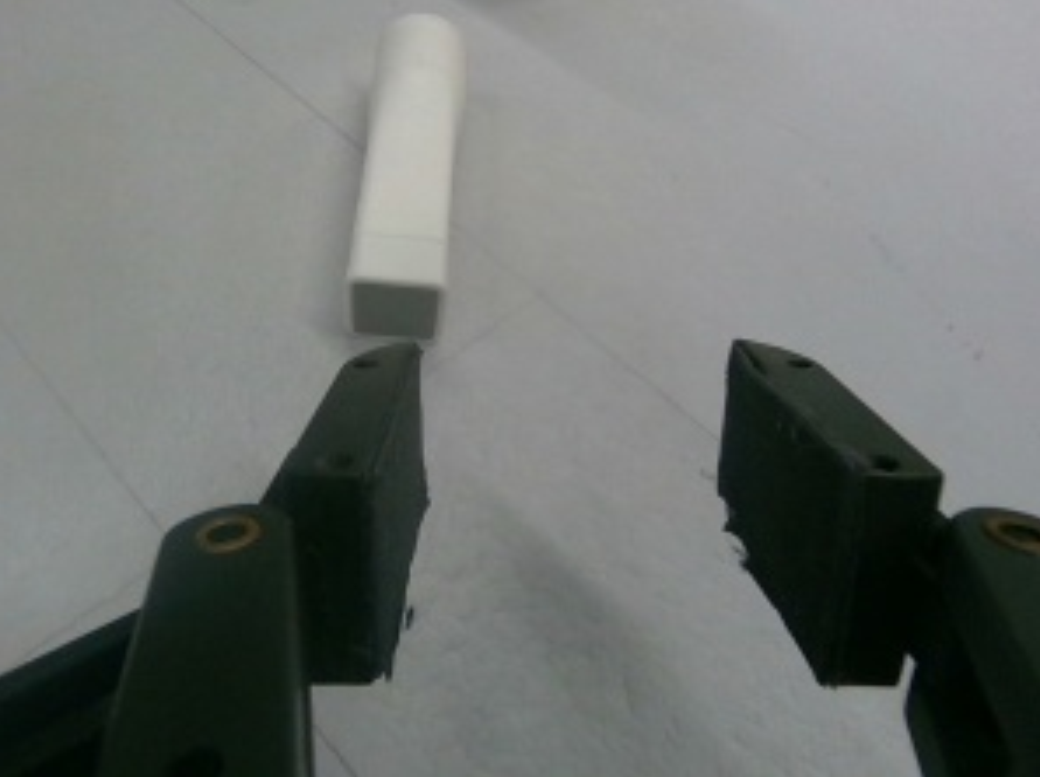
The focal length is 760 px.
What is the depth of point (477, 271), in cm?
17.7
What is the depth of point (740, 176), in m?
0.21
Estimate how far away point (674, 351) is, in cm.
17.1
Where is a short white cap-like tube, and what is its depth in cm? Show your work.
Pixel: (404, 169)
Opposite edges: (364, 171), (451, 179)
Apparent span = √((451 - 364)² + (179 - 171)²) = 87 px
Physical span ≈ 1.9 cm
Distance from the camera = focal length · physical span / apparent span = 760 · 1.9 / 87 = 16.6 cm
